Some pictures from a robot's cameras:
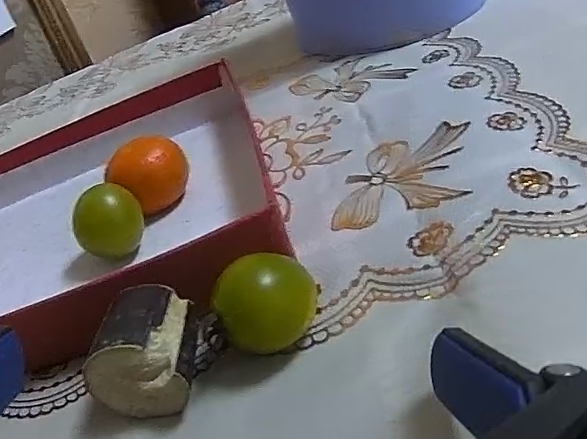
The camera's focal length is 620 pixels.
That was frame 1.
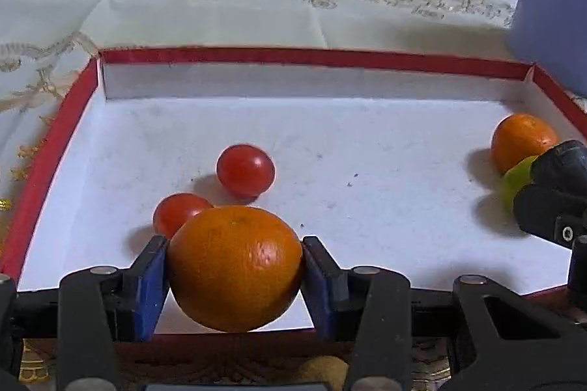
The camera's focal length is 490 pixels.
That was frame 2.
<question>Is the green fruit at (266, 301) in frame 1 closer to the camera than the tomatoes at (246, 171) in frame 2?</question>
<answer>Yep</answer>
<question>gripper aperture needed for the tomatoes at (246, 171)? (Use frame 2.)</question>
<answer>1.1 inches</answer>
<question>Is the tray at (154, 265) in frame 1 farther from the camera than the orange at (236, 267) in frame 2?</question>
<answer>Yep</answer>
